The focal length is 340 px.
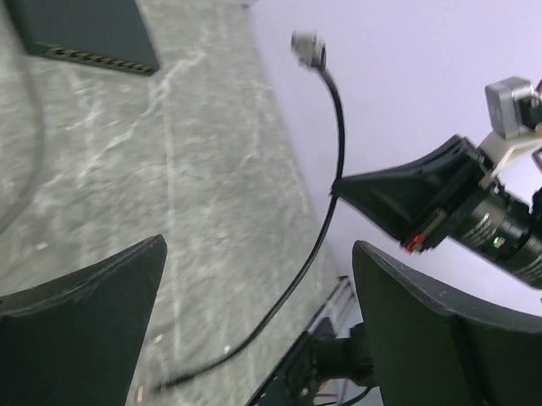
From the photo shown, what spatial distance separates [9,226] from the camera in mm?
258

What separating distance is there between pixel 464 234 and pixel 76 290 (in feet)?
0.970

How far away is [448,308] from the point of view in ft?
0.244

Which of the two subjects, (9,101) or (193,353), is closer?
(9,101)

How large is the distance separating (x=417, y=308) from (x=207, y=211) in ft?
1.319

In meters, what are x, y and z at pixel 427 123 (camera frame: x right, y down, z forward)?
(0.326, -0.166, 0.701)

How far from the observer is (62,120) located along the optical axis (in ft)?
1.055

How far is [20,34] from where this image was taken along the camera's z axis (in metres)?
0.299

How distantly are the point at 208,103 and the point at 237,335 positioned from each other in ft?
1.172

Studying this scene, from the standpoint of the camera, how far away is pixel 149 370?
32.1cm

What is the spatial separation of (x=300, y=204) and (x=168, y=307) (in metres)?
0.427

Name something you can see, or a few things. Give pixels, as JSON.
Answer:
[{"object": "plug", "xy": [307, 49]}]

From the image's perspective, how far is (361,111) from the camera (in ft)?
2.476

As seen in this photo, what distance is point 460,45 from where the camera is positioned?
65.2cm

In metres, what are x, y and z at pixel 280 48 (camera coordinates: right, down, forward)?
(0.022, -0.373, 0.815)

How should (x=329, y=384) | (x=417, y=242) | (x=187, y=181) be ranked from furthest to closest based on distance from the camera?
1. (x=329, y=384)
2. (x=187, y=181)
3. (x=417, y=242)

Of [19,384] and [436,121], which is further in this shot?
[436,121]

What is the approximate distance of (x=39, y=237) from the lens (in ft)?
0.898
